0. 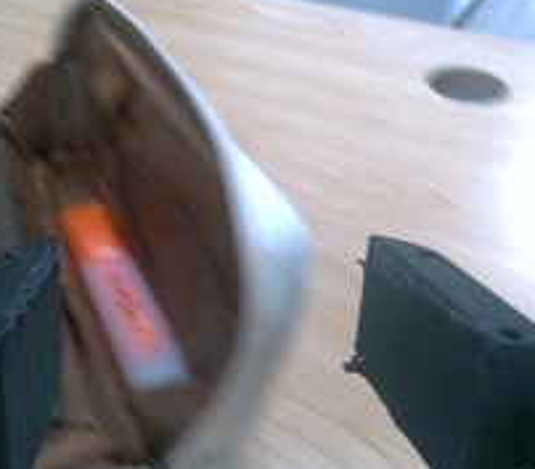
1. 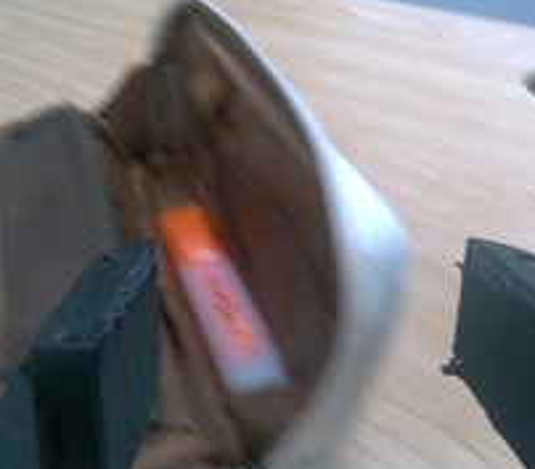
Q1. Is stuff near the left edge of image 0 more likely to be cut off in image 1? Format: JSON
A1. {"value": "no"}

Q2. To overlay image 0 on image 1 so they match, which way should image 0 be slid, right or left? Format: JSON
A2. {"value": "right"}

